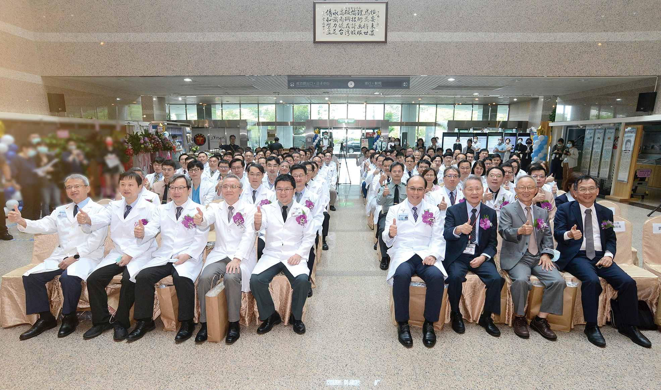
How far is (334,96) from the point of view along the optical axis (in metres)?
14.2

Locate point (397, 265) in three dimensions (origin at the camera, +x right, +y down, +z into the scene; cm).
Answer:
(66, 70, 322)

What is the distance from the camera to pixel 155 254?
10.9ft

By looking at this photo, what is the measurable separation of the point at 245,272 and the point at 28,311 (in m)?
2.01

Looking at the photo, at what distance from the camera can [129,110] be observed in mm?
10070

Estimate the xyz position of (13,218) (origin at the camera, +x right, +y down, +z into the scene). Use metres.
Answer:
(-2.79, 0.20, 2.88)

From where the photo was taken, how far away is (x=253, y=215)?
11.2 feet

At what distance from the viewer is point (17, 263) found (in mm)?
4621

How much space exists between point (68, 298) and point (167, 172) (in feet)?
7.69

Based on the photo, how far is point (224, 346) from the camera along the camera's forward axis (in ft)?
9.64

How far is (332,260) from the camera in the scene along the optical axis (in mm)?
5016

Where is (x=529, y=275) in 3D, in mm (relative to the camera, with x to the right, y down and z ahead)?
(1903, 770, 3125)

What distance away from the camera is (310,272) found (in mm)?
3471

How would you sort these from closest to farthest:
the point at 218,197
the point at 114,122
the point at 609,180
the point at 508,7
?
the point at 114,122, the point at 218,197, the point at 508,7, the point at 609,180

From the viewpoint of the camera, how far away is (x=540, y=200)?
413 cm

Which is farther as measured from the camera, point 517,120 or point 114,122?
point 517,120

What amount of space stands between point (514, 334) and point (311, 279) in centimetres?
212

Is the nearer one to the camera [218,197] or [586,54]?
[218,197]

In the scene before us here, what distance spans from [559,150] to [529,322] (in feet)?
32.7

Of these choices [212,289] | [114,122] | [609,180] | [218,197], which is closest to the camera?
[212,289]

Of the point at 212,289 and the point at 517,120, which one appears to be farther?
the point at 517,120

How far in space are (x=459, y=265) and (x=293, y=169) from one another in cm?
232

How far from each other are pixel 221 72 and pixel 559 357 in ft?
26.5
